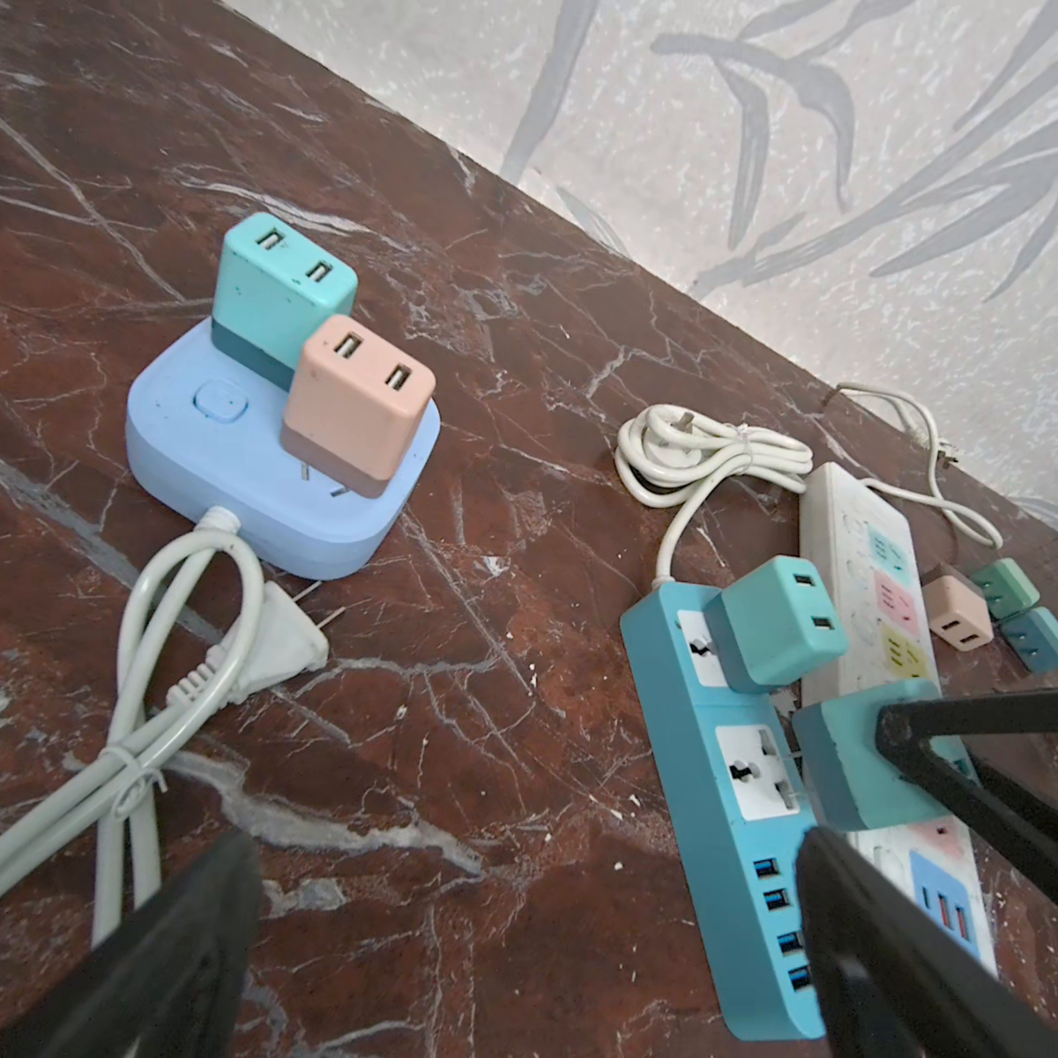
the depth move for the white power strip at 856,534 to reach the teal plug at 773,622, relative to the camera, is closer
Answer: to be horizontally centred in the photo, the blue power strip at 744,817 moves left.
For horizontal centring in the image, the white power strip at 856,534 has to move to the left.
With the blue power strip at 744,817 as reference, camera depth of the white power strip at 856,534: farther.
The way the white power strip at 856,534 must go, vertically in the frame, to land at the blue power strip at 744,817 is down.
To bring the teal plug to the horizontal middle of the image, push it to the left.
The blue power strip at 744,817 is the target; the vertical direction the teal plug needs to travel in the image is down.
